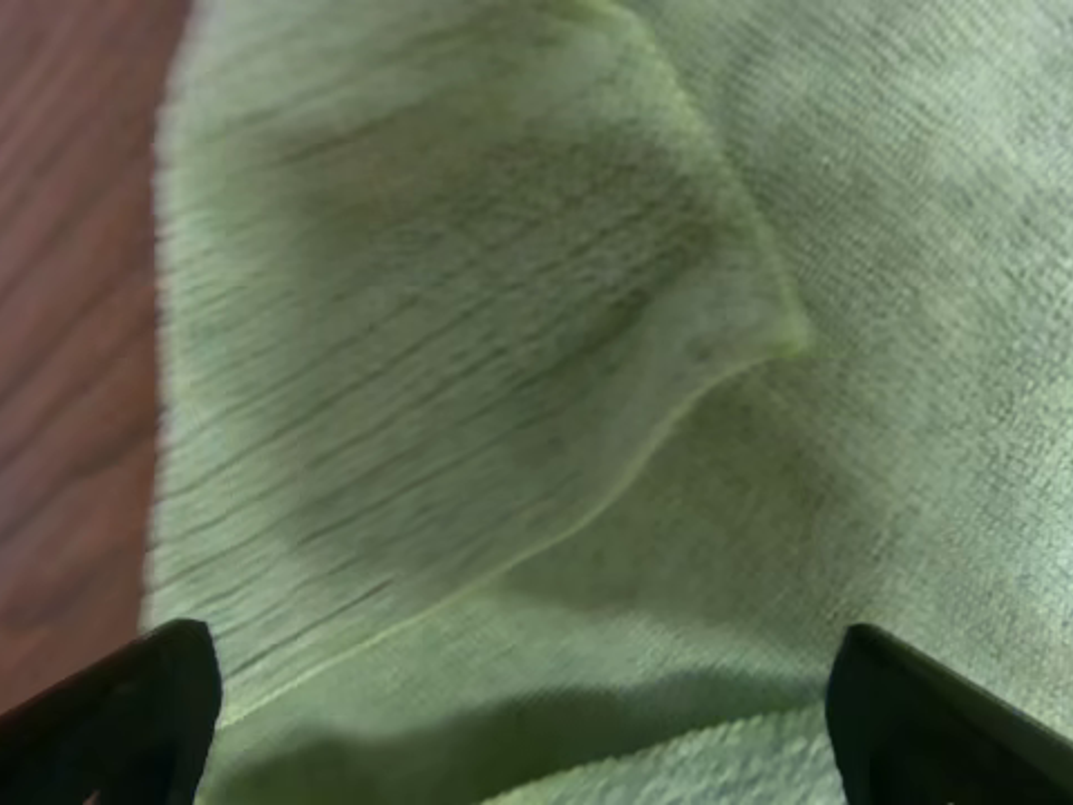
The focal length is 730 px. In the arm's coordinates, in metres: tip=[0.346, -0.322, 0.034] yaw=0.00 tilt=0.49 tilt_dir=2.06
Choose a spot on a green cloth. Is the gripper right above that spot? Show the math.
Green cloth: pixel (539, 522)
Where the gripper would land: (560, 586)
Error right in the image ≈ -0.004 m
Error up in the image ≈ 0.012 m
Image right, in the arm's axes = (cos(yaw), sin(yaw)) = (cos(0.00), sin(0.00)) = (1.000, 0.000)
Image up, in the arm's axes = (-sin(yaw), cos(yaw)) = (0.000, 1.000)
Move = error right × image right + error up × image up = -0.004 × (1.000, 0.000) + 0.012 × (0.000, 1.000) = (-0.004, 0.012) m
New position = tip + move = (0.346, -0.322) + (-0.004, 0.012) = (0.342, -0.310) m
Distance to move = √((-0.004)² + 0.012²) = 0.013 m
Lined up (within 0.02 m)? 0.013 < 0.02, so yes
